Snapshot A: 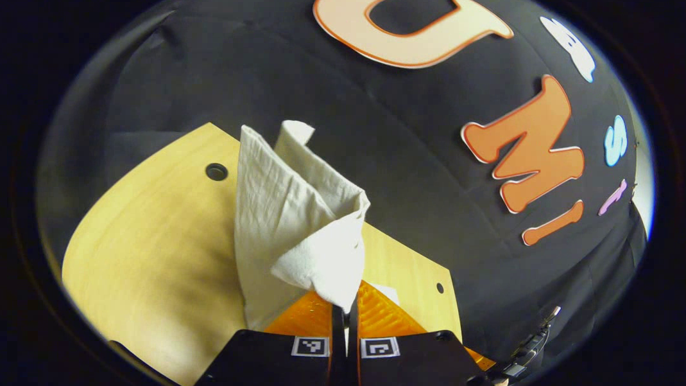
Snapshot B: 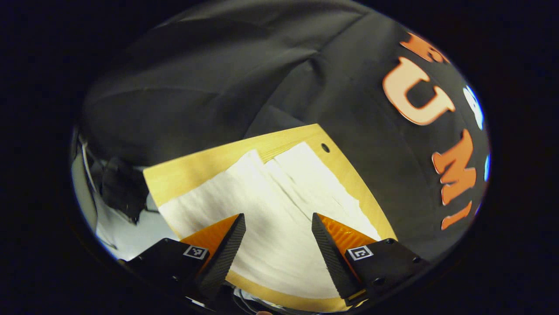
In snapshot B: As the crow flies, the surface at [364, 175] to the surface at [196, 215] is 68.4 centimeters.
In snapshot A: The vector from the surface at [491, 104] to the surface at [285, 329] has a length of 50.3 centimeters.
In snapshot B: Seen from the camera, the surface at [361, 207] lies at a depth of 40.8 centimeters.
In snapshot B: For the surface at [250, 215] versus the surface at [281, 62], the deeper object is the surface at [281, 62].
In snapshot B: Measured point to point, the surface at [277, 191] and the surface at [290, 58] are 57.9 centimeters apart.
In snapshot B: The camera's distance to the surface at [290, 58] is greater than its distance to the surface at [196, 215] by 27.3 centimeters.
